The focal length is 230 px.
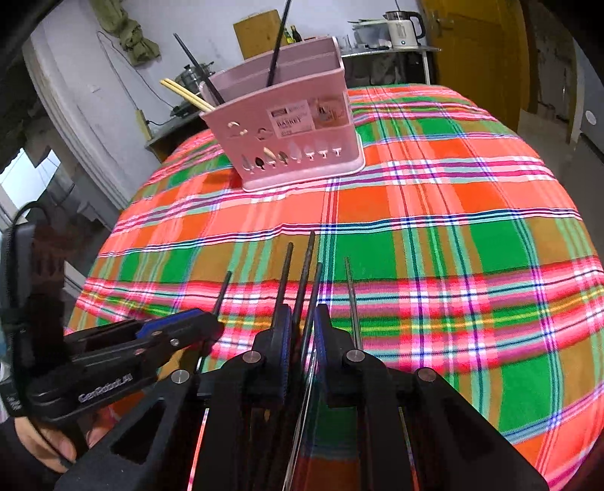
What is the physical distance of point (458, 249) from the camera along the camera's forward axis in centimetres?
14.1

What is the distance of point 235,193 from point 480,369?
0.293 m

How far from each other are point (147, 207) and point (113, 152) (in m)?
1.105

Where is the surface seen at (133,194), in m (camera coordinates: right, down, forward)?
(-1.035, -0.368, 1.135)

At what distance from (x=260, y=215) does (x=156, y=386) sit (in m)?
0.192

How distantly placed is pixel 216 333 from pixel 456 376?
169 mm

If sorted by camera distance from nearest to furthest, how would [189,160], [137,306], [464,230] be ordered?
[464,230], [137,306], [189,160]

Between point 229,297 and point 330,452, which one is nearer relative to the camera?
point 330,452

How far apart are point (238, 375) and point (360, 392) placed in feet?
0.137

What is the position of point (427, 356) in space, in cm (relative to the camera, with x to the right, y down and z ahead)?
(7.4, 6.0, 11.1)

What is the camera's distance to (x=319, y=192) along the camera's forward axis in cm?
22.2

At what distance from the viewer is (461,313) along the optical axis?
11.7cm

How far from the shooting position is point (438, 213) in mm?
163

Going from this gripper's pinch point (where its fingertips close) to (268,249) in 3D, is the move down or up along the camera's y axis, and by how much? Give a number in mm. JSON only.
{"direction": "up", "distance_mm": 40}

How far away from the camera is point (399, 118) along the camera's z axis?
261 millimetres

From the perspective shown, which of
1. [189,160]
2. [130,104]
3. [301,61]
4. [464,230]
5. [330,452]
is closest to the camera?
[330,452]

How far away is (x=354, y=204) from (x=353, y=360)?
0.149 m

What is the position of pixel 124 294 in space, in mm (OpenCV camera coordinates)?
(-231, 54, 237)

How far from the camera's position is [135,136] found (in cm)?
104.6

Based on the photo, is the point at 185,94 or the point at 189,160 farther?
the point at 189,160

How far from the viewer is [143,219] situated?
1.106 ft

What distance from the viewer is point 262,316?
0.163m

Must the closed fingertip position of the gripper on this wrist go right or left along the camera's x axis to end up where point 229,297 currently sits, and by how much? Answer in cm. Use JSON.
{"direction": "left", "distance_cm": 6.0}

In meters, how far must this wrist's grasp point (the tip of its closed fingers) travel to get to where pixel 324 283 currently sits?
0.042

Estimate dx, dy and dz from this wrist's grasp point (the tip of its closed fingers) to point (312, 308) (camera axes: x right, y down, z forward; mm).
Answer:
(7, 1, 26)

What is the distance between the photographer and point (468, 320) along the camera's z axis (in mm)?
112

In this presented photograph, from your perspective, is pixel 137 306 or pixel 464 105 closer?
pixel 137 306
